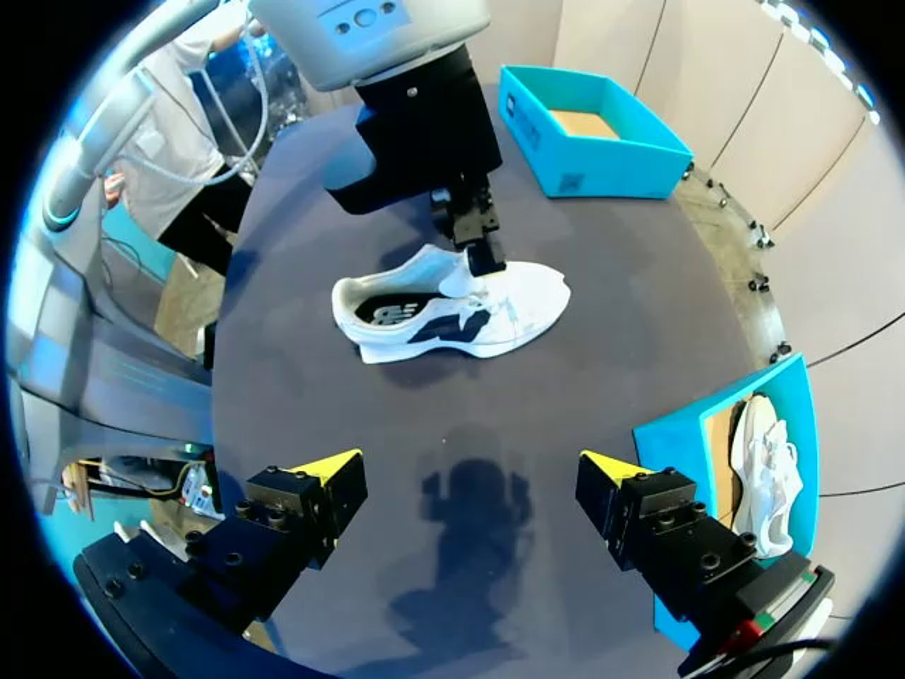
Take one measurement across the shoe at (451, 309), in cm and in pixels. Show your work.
Real size ≈ 11.1 cm
Endpoints: (448, 252), (453, 347)
Size in the image = √((453 - 448)² + (347 - 252)²) = 95 px
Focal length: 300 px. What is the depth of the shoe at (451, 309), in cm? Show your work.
Distance from the camera = focal length · real size / size in the image = 300 · 11.1 / 95 = 35.1 cm
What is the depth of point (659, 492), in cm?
6.6
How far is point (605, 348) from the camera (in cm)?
38.9
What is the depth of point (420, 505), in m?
0.327
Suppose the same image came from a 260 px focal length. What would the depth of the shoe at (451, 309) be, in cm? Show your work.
Distance from the camera = focal length · real size / size in the image = 260 · 11.1 / 95 = 30.4 cm
